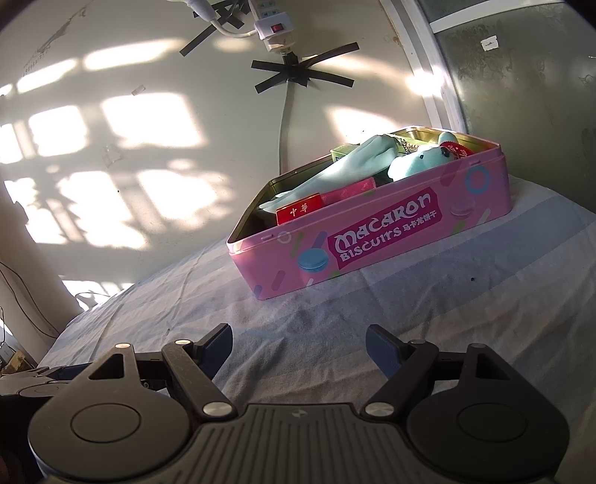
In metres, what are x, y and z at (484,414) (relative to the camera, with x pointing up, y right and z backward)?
(-0.036, 0.043, -0.047)

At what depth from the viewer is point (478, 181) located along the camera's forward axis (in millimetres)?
213

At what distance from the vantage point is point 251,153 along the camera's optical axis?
53.2cm

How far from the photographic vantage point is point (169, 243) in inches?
23.49

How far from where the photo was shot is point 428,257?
235 millimetres

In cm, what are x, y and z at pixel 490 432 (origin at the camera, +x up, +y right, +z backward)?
(-3.7, 4.1, -4.1)

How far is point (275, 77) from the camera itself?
460 mm

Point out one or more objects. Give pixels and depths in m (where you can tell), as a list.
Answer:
- pink tin [373,242]: 0.251 m
- red packet [299,213]
- pale blue cloth [335,167]: 0.328 m
- mint plush toy [420,158]: 0.275 m

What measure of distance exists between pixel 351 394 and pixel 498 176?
0.235 m

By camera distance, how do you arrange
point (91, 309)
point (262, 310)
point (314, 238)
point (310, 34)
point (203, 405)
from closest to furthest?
point (203, 405) < point (314, 238) < point (262, 310) < point (310, 34) < point (91, 309)

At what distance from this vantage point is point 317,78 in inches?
18.57

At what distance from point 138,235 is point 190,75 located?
383mm

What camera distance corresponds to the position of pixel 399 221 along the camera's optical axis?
239 mm

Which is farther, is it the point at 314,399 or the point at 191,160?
the point at 191,160

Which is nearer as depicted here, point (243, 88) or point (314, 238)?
point (314, 238)

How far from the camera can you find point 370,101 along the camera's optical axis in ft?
1.652

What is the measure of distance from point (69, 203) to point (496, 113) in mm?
941

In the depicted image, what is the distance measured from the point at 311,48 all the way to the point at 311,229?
0.448 metres
